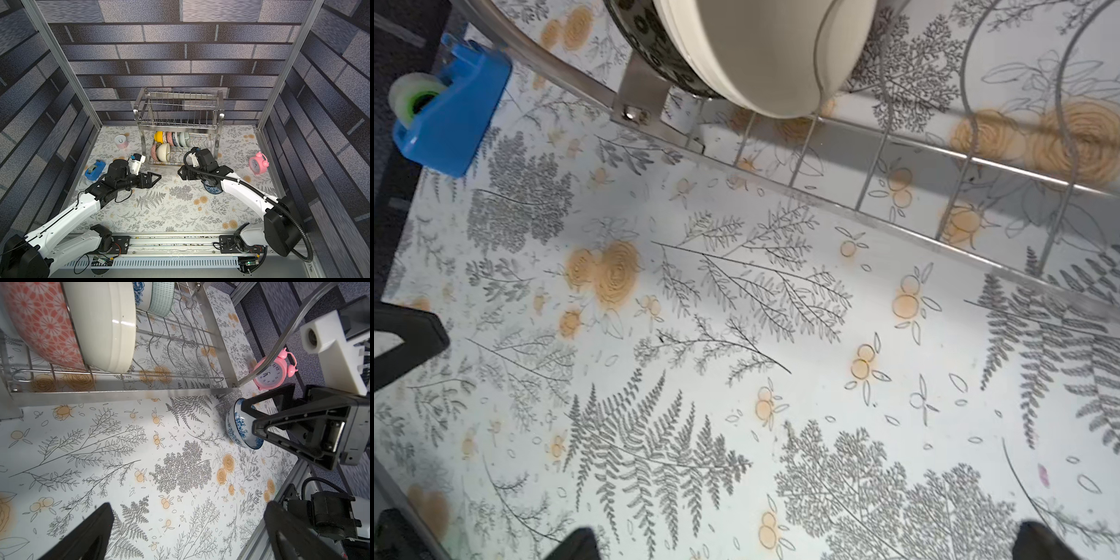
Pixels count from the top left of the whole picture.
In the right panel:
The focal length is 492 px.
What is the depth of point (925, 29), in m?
0.258
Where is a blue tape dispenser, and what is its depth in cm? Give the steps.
Pixel: (450, 111)
Edges: (414, 161), (469, 41)
Size in pixels = sqrt((469 - 414)^2 + (161 - 41)^2) = 132 px
Real size: about 11.5 cm
Depth = focal length * real size / size in pixels = 492 * 11.5 / 132 = 42.9 cm
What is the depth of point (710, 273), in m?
0.304
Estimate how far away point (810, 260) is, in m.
0.270
